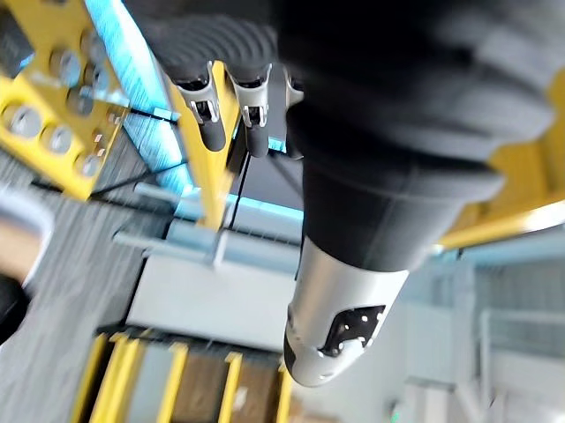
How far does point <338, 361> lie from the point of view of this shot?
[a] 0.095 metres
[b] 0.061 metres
[a] 0.095 metres
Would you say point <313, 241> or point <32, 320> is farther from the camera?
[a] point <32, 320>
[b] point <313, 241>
[a] point <32, 320>
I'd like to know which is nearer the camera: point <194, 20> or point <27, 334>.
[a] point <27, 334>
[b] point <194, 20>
[b] point <194, 20>
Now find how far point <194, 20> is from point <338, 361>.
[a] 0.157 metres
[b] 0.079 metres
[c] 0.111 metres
[c] 0.111 metres
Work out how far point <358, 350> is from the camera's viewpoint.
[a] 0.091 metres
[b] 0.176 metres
[a] 0.091 metres
